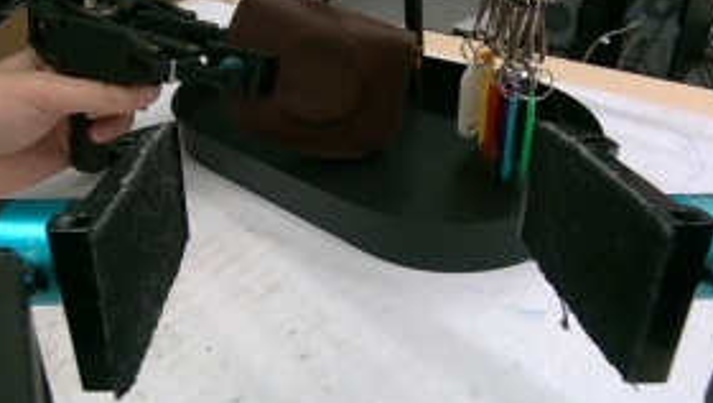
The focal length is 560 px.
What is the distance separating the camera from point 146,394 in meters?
0.226

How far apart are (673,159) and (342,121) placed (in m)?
0.184

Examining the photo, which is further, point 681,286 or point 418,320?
point 418,320

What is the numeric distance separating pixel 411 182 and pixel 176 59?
5.79 inches

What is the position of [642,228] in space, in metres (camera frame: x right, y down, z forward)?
(0.038, 0.004, 0.077)

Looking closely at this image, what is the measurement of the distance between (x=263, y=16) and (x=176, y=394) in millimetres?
198

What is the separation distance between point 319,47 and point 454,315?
0.519 ft

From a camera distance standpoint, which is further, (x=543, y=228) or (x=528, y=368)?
(x=528, y=368)

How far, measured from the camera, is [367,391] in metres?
0.219

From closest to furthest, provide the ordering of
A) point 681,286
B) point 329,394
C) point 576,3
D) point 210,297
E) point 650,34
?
point 681,286 → point 329,394 → point 210,297 → point 576,3 → point 650,34

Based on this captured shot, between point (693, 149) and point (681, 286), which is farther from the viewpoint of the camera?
point (693, 149)

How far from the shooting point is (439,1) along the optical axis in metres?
2.463

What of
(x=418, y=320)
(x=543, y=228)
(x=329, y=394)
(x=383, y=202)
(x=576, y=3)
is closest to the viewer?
(x=543, y=228)

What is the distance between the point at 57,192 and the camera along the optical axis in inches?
14.03

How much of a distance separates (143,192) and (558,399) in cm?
17.9

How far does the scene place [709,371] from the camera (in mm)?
214

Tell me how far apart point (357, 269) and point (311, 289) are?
2.5 centimetres

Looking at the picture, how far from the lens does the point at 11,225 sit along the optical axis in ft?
0.263

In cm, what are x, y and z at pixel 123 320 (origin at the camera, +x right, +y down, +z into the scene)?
(-3.4, 1.7, 7.9)

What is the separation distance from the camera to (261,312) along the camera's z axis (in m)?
0.257

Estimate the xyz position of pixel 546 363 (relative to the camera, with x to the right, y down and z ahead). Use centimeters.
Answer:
(7.3, 6.3, 22.2)

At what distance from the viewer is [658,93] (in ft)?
1.327

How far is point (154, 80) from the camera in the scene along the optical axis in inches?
11.08
